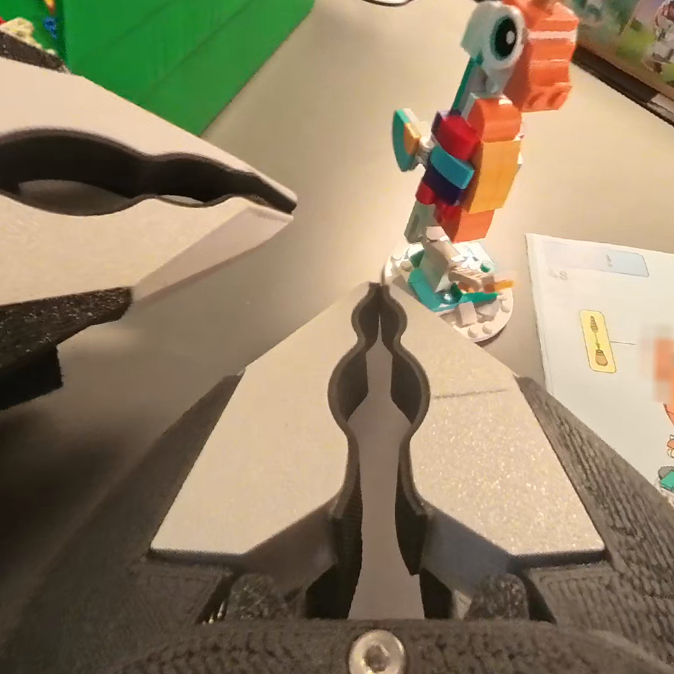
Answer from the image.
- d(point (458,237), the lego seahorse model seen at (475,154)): 33mm.
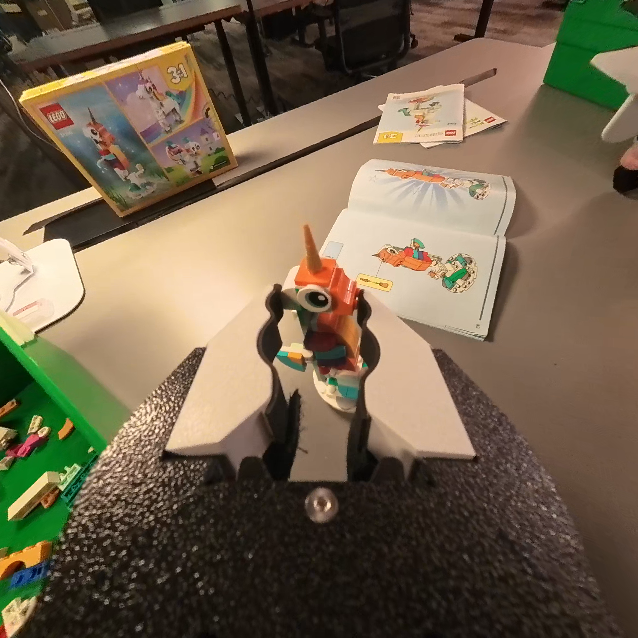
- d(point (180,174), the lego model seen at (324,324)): 397mm.
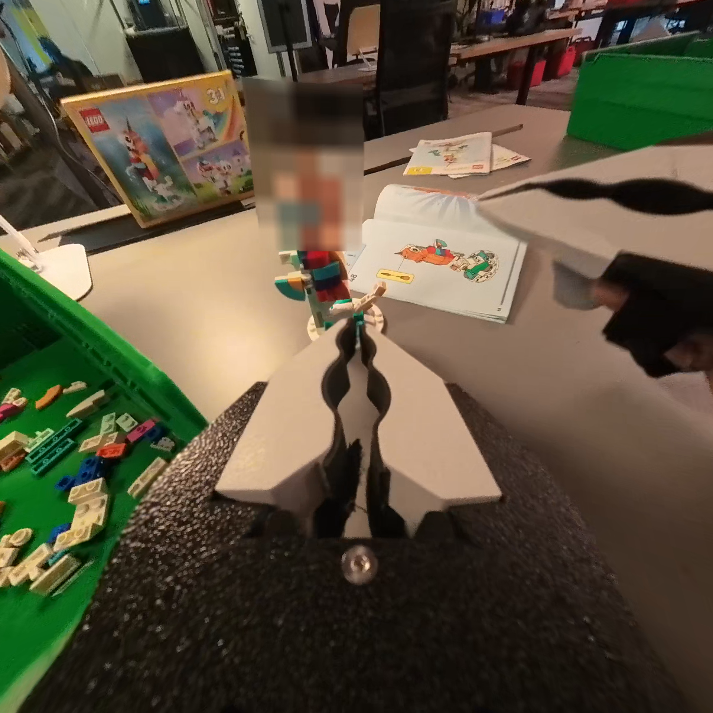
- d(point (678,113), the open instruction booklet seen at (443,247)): 378mm.
